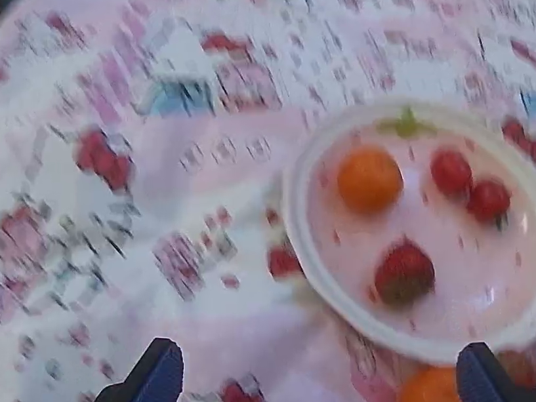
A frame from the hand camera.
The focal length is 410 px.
Would a small pan to the left move the plate @ [499, 280] closer to the edge of the picture? yes
Would it be wrong to call the strawberry @ [405, 277] the smaller one compared with the plate @ [499, 280]? no
